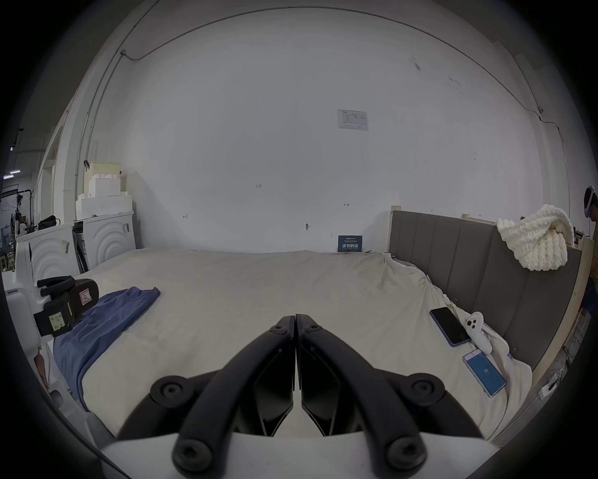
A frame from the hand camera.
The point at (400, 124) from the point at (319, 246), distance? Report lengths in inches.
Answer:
about 45.4 in
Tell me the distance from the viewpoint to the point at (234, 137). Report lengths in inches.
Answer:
about 43.5 in
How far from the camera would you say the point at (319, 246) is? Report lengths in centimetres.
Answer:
about 124.2 cm
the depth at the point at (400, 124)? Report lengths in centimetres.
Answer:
about 102.5 cm
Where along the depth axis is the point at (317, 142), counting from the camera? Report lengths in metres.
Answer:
about 1.098 m
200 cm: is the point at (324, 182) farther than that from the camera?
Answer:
no
